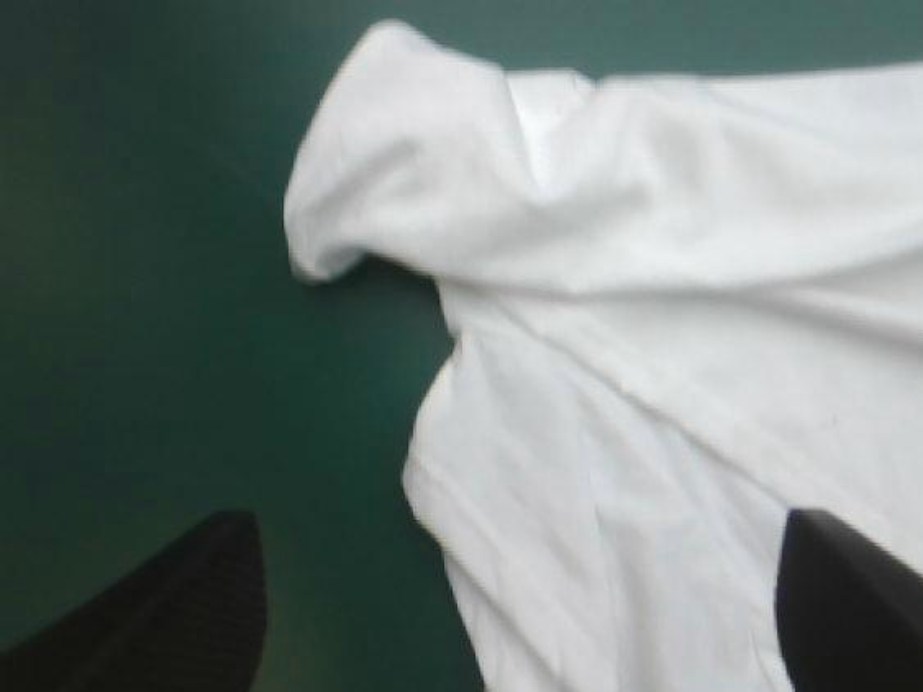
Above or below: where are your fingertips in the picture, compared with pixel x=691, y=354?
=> In the picture, the fingertips are below pixel x=691, y=354.
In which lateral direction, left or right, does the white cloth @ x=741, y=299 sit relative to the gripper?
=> Easy: right.
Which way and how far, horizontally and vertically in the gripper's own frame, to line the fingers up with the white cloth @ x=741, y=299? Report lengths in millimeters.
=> It's 90 mm right and 24 mm down.
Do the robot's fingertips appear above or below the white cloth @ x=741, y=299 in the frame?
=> The robot's fingertips appear below the white cloth @ x=741, y=299 in the frame.
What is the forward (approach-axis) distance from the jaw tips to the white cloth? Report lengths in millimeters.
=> Estimated 213 mm.
